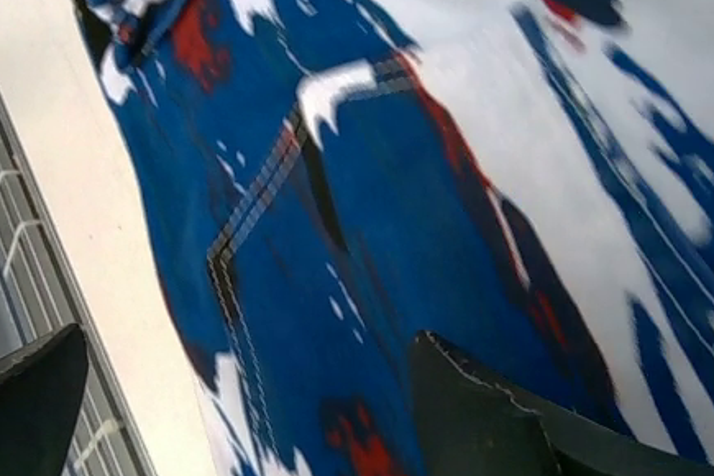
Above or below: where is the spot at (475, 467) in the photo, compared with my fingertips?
below
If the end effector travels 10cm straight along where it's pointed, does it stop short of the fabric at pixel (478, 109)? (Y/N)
N
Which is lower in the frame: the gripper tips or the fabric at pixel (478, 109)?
the gripper tips
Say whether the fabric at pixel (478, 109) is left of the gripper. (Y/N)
N
